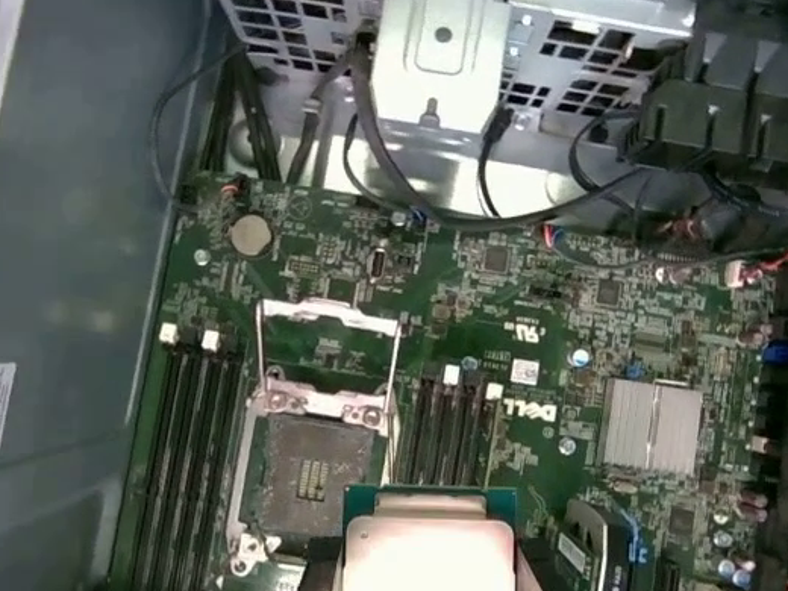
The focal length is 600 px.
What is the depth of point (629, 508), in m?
0.29
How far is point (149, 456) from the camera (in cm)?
29.1
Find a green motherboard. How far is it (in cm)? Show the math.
Pixel: (559, 382)
Opposite edges: (141, 400), (748, 449)
Apparent span = √((748 - 141)² + (449 - 400)²) = 609 px
Actual span ≈ 30.2 cm
Distance = focal length · actual span / apparent span = 600 · 30.2 / 609 = 29.8 cm
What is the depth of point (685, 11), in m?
0.23
